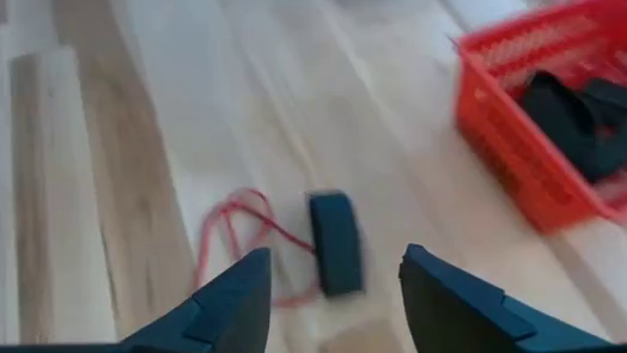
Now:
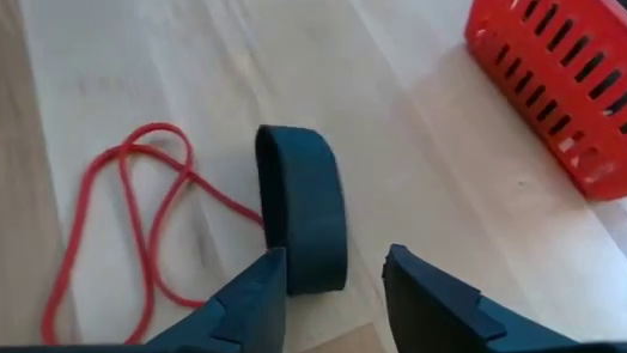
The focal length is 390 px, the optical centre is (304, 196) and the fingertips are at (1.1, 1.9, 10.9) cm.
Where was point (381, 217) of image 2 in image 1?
[390, 243]
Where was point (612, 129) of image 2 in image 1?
[544, 192]
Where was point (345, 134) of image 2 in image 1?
[366, 190]
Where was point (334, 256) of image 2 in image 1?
[355, 271]
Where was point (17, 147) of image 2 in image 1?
[163, 206]
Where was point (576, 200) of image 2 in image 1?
[531, 234]
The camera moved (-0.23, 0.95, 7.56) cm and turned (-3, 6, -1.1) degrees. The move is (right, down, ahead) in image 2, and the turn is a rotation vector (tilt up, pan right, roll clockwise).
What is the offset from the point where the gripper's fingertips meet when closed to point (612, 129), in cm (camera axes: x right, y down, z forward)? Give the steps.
Match in image 1: (544, 192)
Lens distortion: small
With the camera's turn undone = (544, 192) rotated by (3, -6, 1.1) degrees = (491, 176)
Parallax in x = 491 - 612 = -121 px
Pixels from centre = 491 - 304 = 187 px
Depth = (focal length × move right - pixels from centre × move ahead) / parallax = (390 × (-0.23) - 187 × 7.56) / (-121) = (-89.7 - 1413.72) / (-121) = -1503.42 / (-121) = 12.4 cm
Right of the camera = (x - centre x) × depth / focal length = (612 - 304) × 12.4 / 390 = 9.8 cm
Down from the camera = (y - centre y) × depth / focal length = (129 - 196) × 12.4 / 390 = -2.1 cm
From the fingertips = (right, down, depth) - fingertips = (9.8, -2.1, 12.4) - (1.1, 1.9, 10.9) = (8.7, -4.0, 1.5) cm
Would the fingertips close on that exact spot? no
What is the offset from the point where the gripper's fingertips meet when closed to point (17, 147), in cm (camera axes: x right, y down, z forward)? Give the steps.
Match in image 1: (163, 206)
Lens distortion: small
With the camera's turn undone = (163, 206) rotated by (3, -6, 1.1) degrees = (115, 182)
Parallax in x = 115 - 17 = 98 px
Pixels from centre = 115 - 304 = -189 px
Depth = (focal length × move right - pixels from centre × move ahead) / parallax = (390 × (-0.23) - (-189) × 7.56) / 98 = (-89.7 - (-1428.84)) / 98 = 1339.14 / 98 = 13.7 cm
Right of the camera = (x - centre x) × depth / focal length = (17 - 304) × 13.7 / 390 = -10.1 cm
Down from the camera = (y - centre y) × depth / focal length = (147 - 196) × 13.7 / 390 = -1.7 cm
From the fingertips = (right, down, depth) - fingertips = (-10.1, -1.7, 13.7) - (1.1, 1.9, 10.9) = (-11.2, -3.6, 2.8) cm
Would the fingertips close on that exact spot? no
